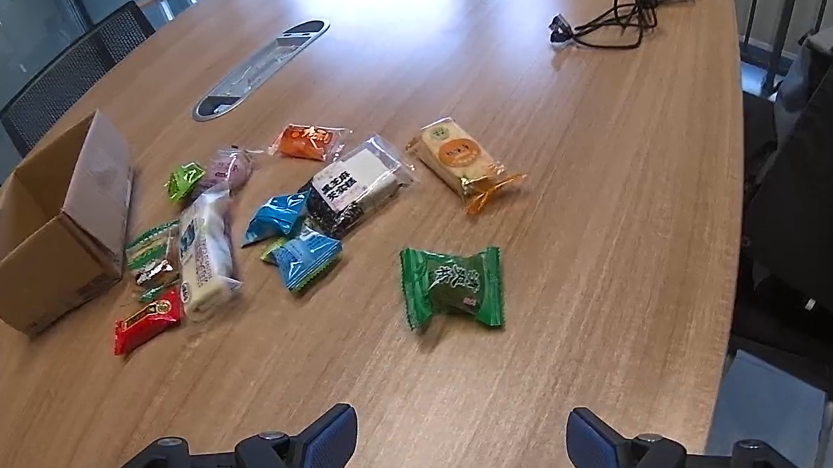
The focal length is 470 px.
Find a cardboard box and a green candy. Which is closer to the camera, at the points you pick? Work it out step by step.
Cardboard box: at (71, 261), depth: about 31.5 cm
Green candy: at (438, 284), depth: about 27.8 cm
Depths: 27.8 < 31.5
Closer: green candy
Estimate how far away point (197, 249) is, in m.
0.325
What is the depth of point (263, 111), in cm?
48.0
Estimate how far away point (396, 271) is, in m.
0.328
